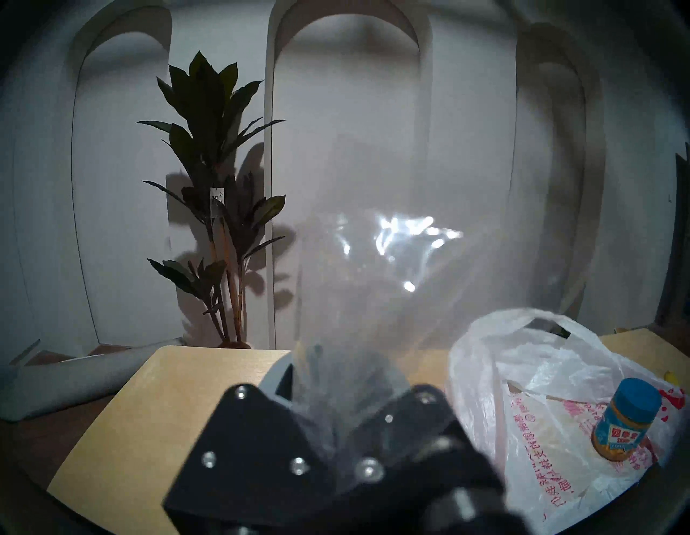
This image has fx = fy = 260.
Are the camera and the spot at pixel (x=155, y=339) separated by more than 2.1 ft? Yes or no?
yes
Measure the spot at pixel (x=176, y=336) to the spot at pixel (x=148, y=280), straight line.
1.3 ft
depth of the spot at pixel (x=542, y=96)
4.6 ft
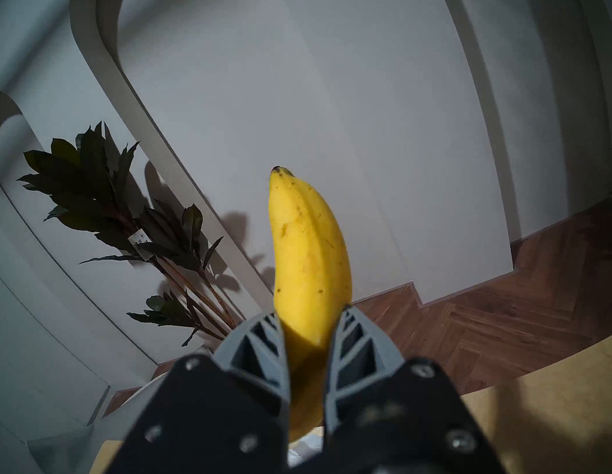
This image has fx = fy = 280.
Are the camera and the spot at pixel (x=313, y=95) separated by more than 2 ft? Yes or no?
yes
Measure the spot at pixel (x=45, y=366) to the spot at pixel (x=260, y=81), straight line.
7.9 ft
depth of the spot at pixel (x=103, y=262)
5.5 ft
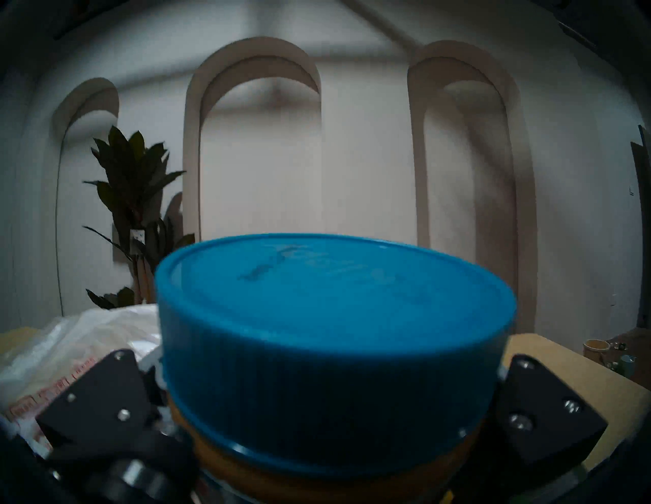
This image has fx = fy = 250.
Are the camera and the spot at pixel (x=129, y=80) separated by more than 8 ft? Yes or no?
no
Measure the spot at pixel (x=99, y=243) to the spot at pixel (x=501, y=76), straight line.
9.8 ft
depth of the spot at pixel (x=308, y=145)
5.0 ft
